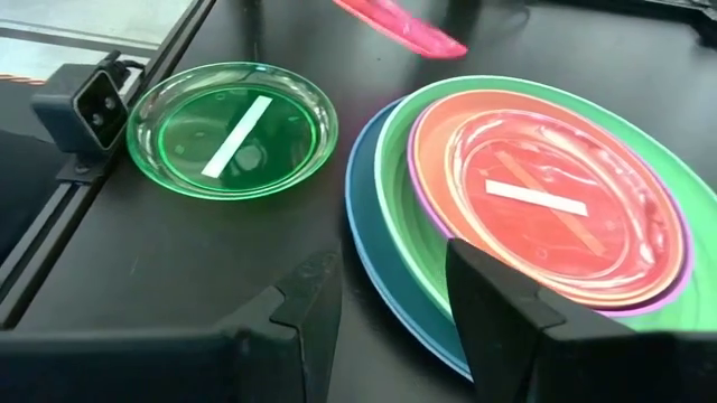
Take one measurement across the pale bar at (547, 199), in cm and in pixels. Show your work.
Physical size ≈ 7.1 cm
Opposite edges: (487, 185), (586, 209)
Size in the image = √((586 - 487)² + (209 - 185)²) = 102 px
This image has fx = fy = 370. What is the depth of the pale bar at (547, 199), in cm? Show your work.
Distance from the camera = focal length × physical size / size in the image = 370 × 7.1 / 102 = 25.8 cm
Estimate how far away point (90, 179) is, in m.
0.24
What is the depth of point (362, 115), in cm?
32.3
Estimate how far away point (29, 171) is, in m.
0.24
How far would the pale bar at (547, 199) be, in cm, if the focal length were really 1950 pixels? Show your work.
Distance from the camera = focal length × physical size / size in the image = 1950 × 7.1 / 102 = 135.7 cm
